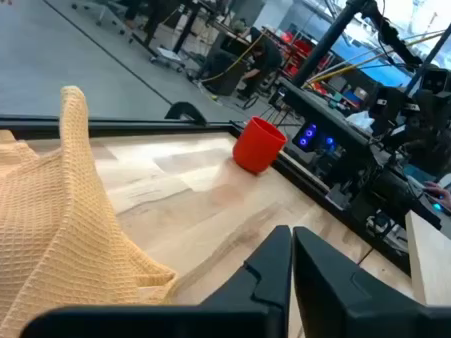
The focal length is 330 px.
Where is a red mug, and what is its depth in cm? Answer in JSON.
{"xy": [261, 141], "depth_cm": 62.7}
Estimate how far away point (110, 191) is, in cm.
36.3
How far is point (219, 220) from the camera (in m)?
0.445
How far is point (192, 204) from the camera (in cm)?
44.0
